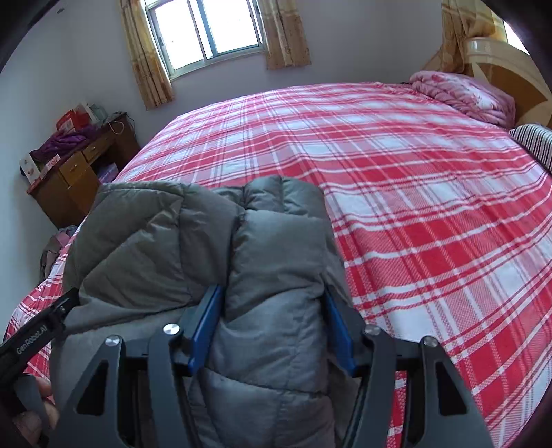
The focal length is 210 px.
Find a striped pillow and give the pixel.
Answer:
[534,141]

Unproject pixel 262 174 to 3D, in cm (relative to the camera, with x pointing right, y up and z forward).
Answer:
(-1.0, 10.2, 34.0)

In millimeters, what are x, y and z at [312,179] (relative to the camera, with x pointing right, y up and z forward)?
(65, 85, 303)

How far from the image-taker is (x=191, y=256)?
0.12m

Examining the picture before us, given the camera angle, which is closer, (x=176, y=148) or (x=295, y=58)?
(x=176, y=148)

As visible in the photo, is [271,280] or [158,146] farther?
[158,146]

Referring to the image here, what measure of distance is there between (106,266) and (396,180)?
35.7 cm

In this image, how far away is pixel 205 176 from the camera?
37.7 centimetres

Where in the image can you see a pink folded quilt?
[465,96]

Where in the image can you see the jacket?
(193,237)

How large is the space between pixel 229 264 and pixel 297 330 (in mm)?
51

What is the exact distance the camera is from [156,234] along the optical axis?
0.11 metres

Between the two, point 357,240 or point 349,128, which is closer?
point 357,240

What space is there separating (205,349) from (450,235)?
10.93 inches

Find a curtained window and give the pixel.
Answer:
(206, 31)

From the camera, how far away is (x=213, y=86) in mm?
1533

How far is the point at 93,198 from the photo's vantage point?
3.839ft

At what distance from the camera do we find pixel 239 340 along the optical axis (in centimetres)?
8.8

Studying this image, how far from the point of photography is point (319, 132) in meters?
0.42

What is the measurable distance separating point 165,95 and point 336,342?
83.83 inches

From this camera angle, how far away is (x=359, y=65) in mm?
1348
